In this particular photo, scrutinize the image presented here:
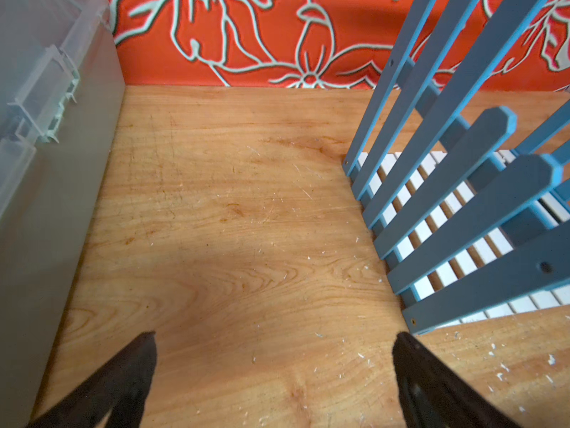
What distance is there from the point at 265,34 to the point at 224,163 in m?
0.231

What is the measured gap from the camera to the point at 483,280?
0.162 meters

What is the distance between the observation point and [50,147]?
167 mm

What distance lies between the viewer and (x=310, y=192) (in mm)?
312

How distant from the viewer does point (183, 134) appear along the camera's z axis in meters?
0.329

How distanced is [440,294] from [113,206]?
0.324m

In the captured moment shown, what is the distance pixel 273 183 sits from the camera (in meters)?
0.309

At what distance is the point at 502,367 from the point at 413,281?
0.111 metres

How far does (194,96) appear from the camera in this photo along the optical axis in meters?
0.375

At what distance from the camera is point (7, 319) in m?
0.135

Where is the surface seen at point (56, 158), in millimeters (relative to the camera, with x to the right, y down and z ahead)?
(-178, -41, 175)

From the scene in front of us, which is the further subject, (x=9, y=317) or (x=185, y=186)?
(x=185, y=186)

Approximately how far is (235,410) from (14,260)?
0.177m

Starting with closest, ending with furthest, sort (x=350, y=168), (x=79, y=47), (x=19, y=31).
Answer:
1. (x=19, y=31)
2. (x=79, y=47)
3. (x=350, y=168)

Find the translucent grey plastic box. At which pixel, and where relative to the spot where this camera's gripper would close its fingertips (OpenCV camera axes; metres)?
(0, 222), offset (-0.155, -0.043, 0.029)

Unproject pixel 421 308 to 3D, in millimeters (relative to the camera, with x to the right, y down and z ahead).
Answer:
(119, 77, 220)

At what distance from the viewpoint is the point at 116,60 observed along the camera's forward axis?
31.3 centimetres

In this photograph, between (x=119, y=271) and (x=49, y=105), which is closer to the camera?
(x=49, y=105)
